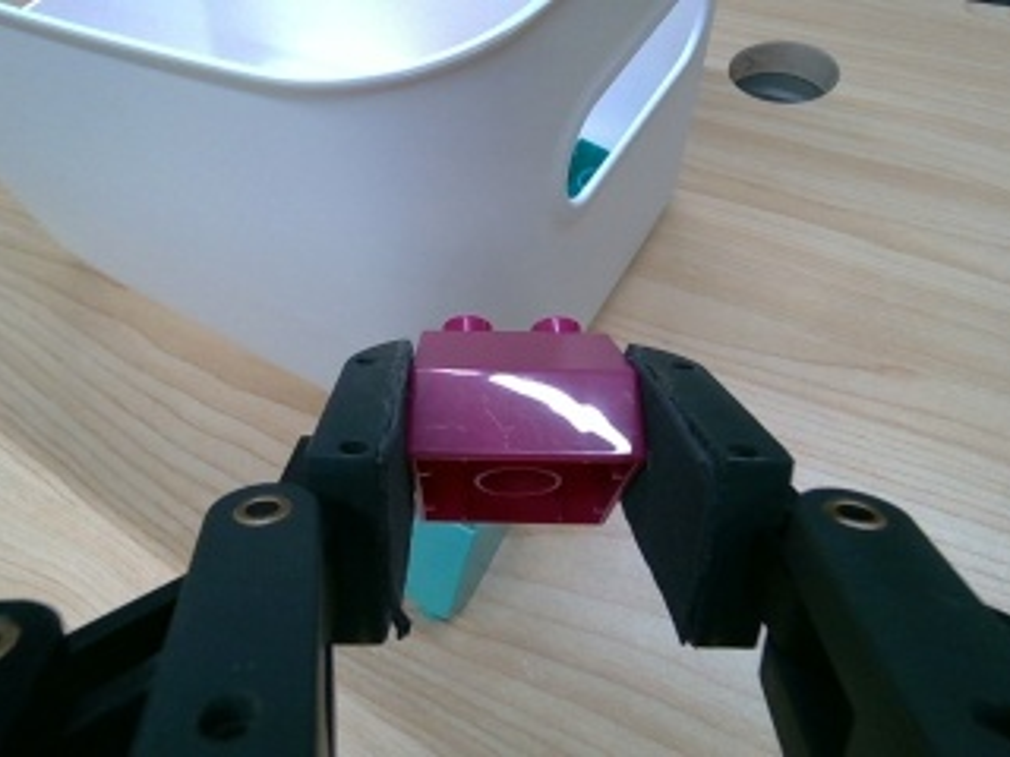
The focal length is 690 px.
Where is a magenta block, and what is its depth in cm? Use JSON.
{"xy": [522, 427], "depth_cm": 9.7}
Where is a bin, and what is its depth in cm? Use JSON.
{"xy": [317, 203], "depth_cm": 14.0}
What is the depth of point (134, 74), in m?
0.133
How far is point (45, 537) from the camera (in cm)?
24.1
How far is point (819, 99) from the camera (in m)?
0.314
